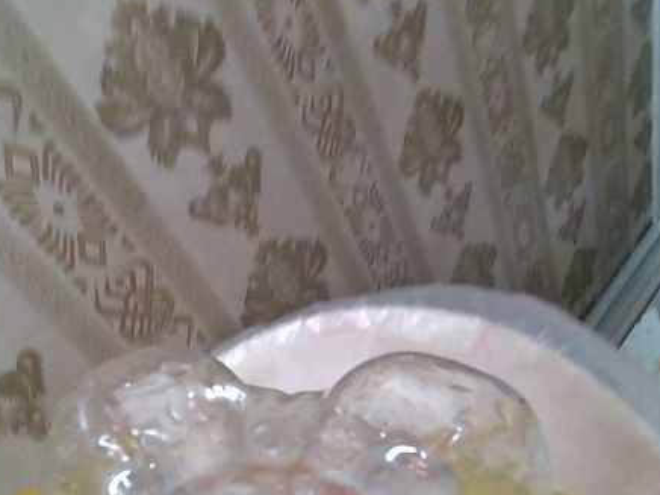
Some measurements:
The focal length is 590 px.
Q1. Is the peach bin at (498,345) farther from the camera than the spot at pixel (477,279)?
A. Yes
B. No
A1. B

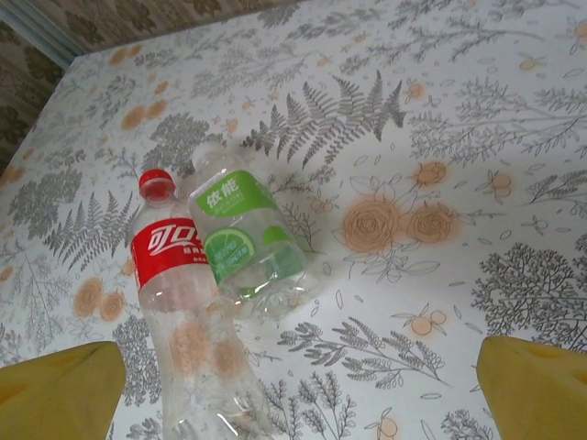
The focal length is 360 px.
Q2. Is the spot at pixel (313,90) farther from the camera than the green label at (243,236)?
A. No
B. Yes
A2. B

